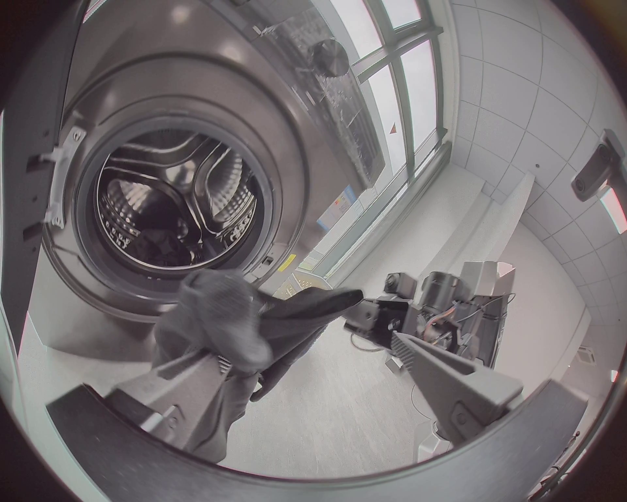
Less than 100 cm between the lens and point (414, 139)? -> No
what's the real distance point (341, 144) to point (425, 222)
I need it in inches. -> Around 91.6 in
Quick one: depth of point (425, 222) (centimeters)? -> Around 204.8 cm
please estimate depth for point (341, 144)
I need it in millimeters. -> Around 268 mm
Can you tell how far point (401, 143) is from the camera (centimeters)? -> Around 153.4 cm
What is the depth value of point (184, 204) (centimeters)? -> Around 41.9 cm
